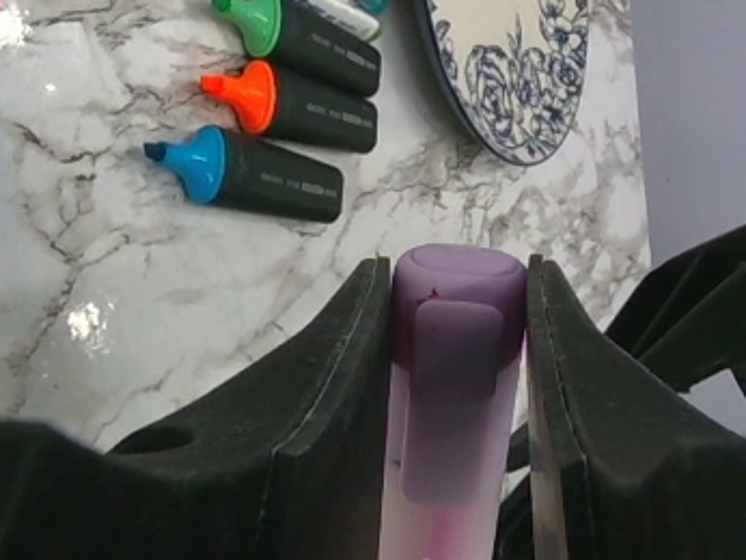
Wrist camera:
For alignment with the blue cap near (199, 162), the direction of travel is left.
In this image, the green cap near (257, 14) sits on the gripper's left.
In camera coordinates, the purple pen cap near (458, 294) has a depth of 14cm.
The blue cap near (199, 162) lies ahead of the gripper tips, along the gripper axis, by 10cm.
